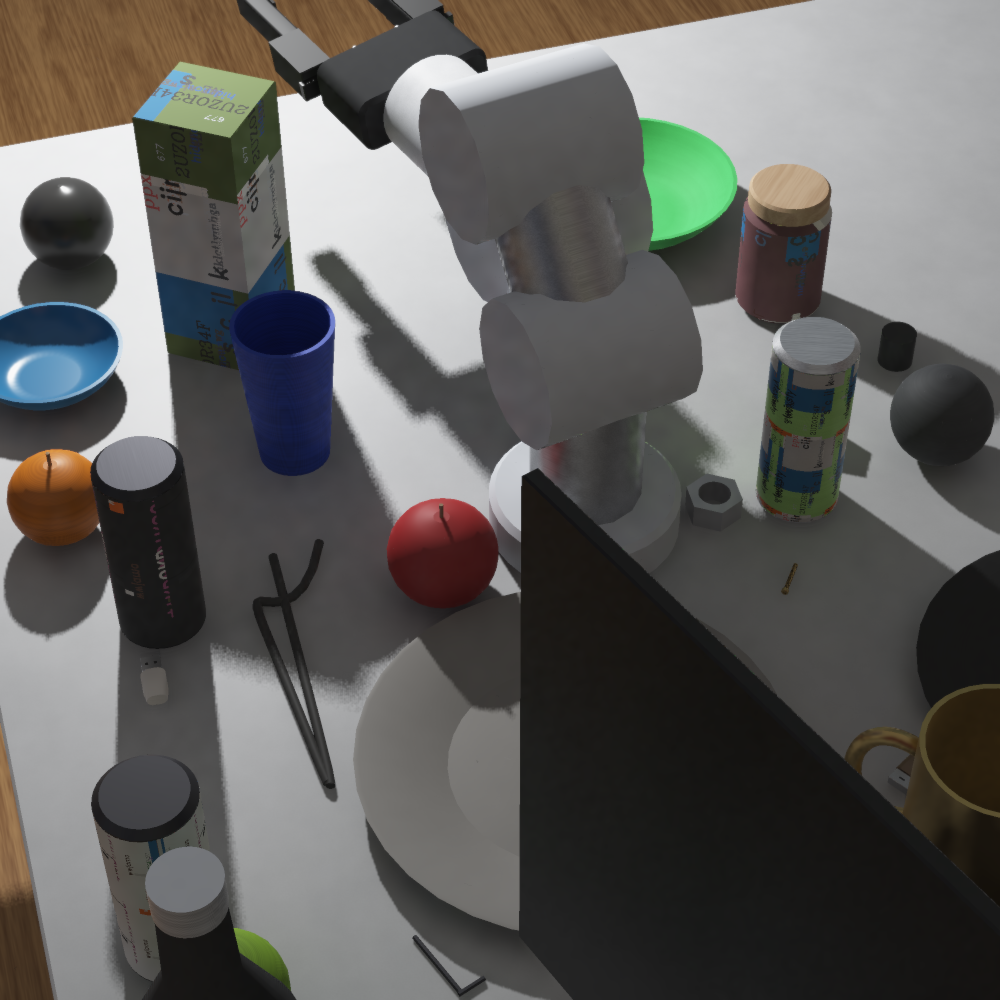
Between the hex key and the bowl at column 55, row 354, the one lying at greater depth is the bowl.
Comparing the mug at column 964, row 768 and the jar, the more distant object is the jar.
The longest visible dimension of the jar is 0.1 meters.
